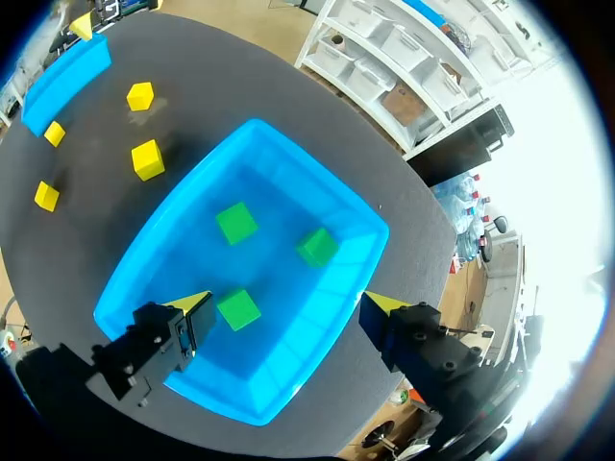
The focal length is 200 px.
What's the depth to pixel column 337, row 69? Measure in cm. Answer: About 111.9 cm.
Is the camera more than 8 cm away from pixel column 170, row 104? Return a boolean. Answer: True
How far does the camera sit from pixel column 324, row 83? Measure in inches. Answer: About 50.4 in.
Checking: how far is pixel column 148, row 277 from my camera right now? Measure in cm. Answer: About 15.4 cm.
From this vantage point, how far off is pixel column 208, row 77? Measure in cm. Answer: About 23.3 cm.
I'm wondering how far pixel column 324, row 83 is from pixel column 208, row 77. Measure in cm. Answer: About 140.4 cm.
